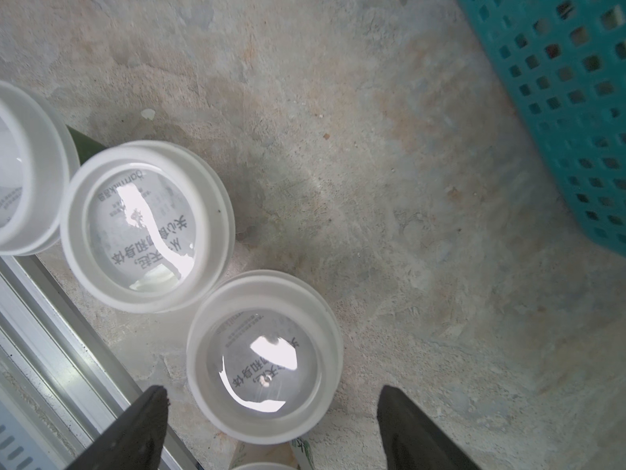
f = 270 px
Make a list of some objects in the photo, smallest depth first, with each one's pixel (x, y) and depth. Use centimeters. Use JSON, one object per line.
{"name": "white plastic cup", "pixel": [147, 226], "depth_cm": 11.9}
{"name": "white plastic cup", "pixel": [264, 349], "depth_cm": 12.3}

